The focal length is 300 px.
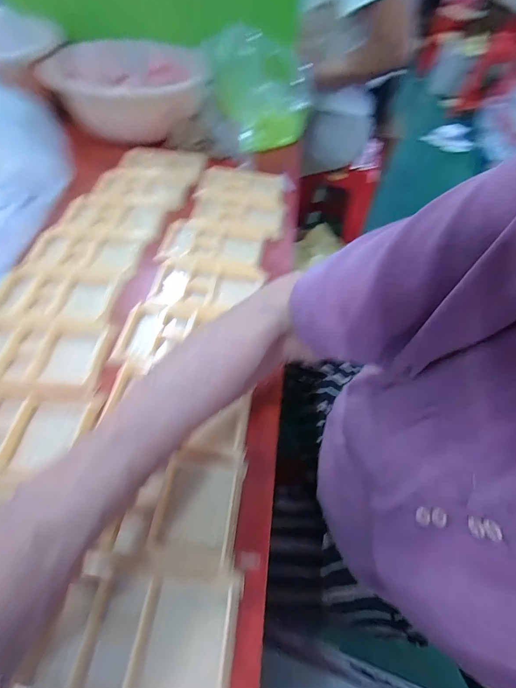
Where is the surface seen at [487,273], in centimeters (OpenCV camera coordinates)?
(11.0, -3.4, 14.7)

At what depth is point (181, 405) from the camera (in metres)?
0.201

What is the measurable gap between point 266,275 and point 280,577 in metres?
0.374

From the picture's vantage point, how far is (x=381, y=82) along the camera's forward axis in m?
0.804

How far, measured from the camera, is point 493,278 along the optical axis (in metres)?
0.147

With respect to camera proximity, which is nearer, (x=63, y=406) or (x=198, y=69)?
(x=63, y=406)

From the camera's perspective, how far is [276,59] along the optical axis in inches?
19.88

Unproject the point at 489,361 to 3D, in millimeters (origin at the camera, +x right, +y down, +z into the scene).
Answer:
(134, 10, 177)

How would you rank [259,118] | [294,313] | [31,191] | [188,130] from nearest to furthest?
[294,313]
[31,191]
[188,130]
[259,118]

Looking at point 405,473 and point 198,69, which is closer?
point 405,473

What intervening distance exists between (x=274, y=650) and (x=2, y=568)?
0.522 m

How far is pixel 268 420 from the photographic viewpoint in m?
0.288

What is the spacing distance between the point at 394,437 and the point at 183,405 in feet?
0.578

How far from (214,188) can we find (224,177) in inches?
1.33

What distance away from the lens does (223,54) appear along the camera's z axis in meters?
0.515

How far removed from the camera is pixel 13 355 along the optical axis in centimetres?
31.0

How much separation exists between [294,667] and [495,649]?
41.8 cm

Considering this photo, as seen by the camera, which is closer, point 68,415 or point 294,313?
point 294,313

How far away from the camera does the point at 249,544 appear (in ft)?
0.780

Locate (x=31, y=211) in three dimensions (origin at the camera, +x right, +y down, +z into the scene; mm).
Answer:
(-315, -184, 423)

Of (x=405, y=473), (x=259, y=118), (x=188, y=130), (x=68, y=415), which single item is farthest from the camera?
(x=259, y=118)

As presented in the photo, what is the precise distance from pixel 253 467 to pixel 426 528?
0.494 ft

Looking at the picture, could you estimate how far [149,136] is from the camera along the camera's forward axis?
0.567 meters
